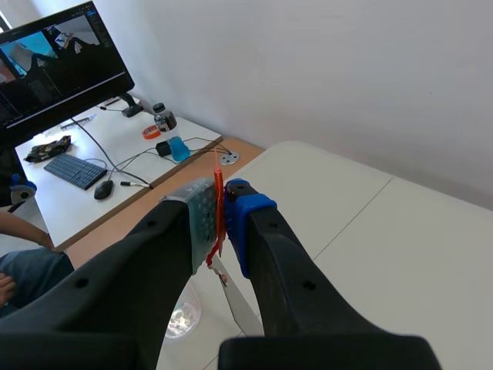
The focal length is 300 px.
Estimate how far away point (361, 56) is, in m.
0.602
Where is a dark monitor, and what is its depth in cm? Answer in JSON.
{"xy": [62, 65], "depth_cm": 123.1}
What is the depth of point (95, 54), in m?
1.284
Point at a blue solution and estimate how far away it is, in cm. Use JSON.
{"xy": [180, 152], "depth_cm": 114.8}
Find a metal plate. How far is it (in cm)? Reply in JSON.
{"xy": [228, 159], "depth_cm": 109.7}
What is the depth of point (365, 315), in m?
0.376
